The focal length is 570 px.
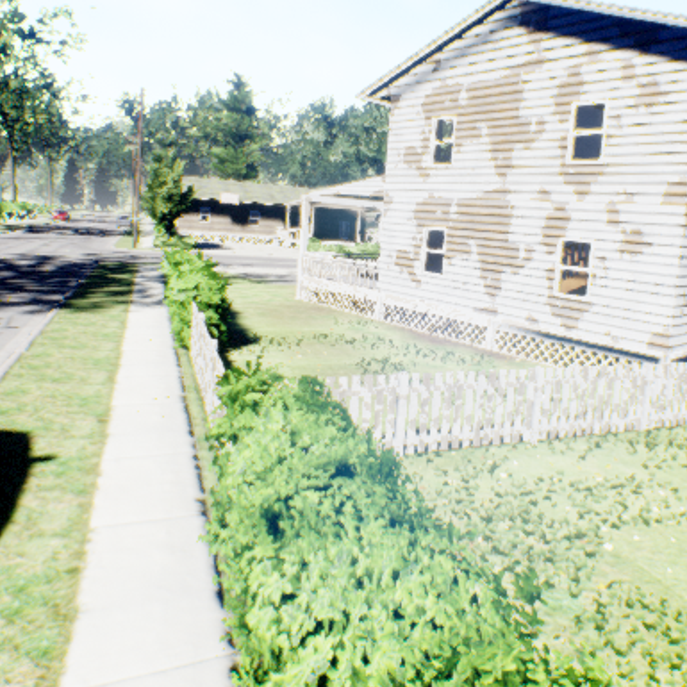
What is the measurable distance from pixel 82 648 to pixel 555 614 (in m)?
4.02

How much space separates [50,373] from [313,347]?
20.5 feet

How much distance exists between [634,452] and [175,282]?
10.7m

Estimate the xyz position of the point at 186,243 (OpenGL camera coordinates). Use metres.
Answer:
(-12.41, 8.35, -46.77)

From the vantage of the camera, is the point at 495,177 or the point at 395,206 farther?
the point at 395,206

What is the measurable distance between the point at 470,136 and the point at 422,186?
2.42 m

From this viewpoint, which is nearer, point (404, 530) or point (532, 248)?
point (404, 530)

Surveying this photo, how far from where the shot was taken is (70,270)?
29242 mm

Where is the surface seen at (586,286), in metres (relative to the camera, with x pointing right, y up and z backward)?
(6.52, 1.57, -14.62)

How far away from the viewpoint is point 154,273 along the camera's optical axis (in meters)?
29.1

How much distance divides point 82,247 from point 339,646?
45.0 meters

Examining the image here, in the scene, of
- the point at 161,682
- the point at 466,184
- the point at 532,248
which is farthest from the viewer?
the point at 466,184

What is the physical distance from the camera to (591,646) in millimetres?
5180

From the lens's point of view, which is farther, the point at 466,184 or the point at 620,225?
the point at 466,184

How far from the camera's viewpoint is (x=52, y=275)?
2686cm

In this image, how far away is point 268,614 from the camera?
118 inches

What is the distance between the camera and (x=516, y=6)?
14.6 m

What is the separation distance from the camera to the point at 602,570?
626 cm

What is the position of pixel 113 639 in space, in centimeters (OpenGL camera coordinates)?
(-177, -227, -509)

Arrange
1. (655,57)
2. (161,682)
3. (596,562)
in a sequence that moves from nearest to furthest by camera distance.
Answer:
1. (161,682)
2. (596,562)
3. (655,57)

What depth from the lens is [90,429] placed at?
9275 millimetres

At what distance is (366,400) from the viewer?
8.52 metres

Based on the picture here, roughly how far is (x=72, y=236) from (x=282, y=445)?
2204 inches
